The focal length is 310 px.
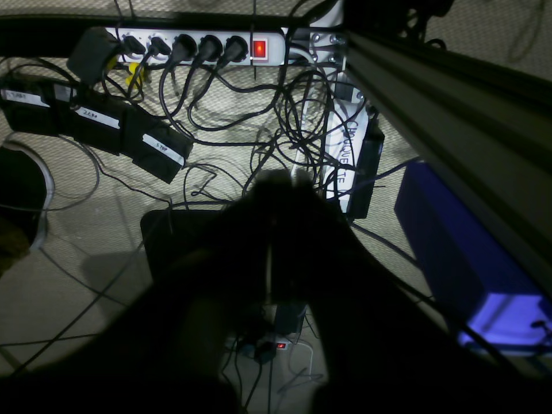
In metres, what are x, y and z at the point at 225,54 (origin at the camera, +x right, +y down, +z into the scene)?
(-0.090, -0.275, 0.567)

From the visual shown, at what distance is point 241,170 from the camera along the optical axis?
2.371 feet

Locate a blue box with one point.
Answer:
(460, 253)

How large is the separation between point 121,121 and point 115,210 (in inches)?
9.70

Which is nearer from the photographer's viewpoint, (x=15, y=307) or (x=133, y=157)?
(x=133, y=157)

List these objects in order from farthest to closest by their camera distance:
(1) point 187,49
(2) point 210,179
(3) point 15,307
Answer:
(3) point 15,307
(2) point 210,179
(1) point 187,49

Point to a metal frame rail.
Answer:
(483, 114)

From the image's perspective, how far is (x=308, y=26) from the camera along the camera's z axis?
53.6 cm

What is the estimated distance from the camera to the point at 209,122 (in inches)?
26.45

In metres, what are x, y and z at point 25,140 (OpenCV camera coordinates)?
(-0.556, -0.148, 0.699)

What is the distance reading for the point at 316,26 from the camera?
0.533 m

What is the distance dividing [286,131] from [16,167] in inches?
24.26

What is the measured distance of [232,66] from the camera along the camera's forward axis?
24.01 inches

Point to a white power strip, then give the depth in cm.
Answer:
(276,50), 56.1 cm

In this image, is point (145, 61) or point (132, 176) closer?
point (145, 61)

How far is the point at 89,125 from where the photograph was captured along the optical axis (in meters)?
0.652

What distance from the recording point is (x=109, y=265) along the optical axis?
2.884ft

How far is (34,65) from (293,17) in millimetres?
497

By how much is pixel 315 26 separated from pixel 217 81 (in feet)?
0.710

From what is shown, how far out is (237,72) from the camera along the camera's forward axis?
2.025 feet
